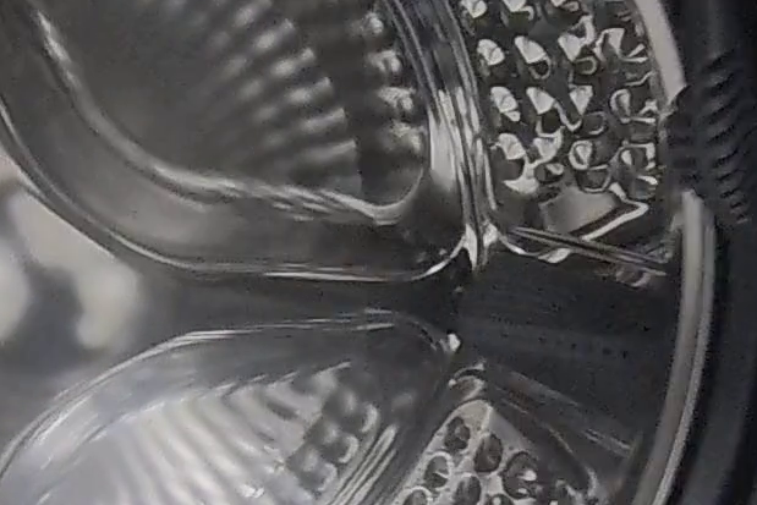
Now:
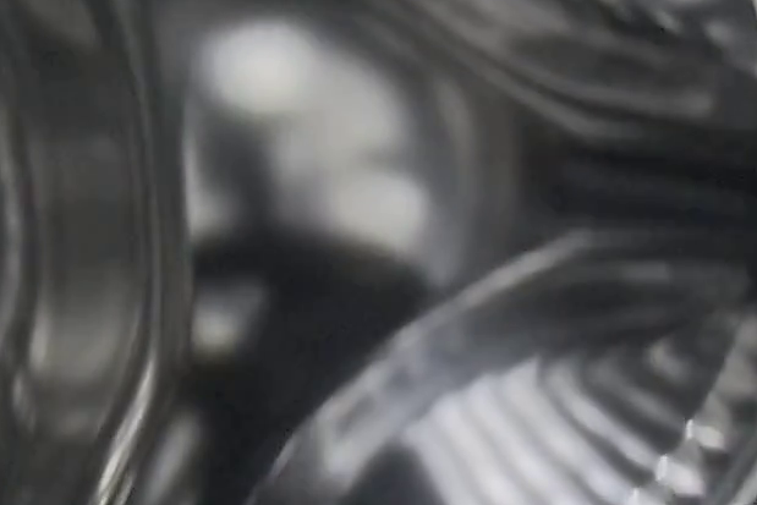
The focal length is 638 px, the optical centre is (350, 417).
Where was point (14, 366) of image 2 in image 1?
out of view
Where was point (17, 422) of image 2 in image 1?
out of view
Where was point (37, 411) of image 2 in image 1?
out of view
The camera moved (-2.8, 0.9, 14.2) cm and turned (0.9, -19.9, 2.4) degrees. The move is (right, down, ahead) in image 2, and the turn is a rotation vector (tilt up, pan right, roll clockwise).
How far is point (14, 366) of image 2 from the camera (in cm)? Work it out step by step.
In image 1: out of view, so can't triangulate
Estimated depth ~ 15.9 cm
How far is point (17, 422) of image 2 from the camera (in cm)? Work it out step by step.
In image 1: out of view, so can't triangulate
Estimated depth ~ 16.6 cm
